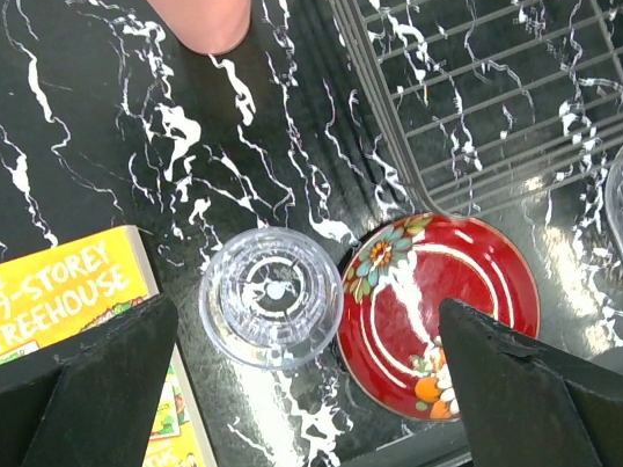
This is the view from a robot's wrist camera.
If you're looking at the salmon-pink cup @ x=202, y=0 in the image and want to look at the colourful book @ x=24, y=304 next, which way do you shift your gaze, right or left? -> left
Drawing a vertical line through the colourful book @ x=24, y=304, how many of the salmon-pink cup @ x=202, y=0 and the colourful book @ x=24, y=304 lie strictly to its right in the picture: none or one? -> one
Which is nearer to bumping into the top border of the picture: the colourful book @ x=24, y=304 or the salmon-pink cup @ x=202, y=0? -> the salmon-pink cup
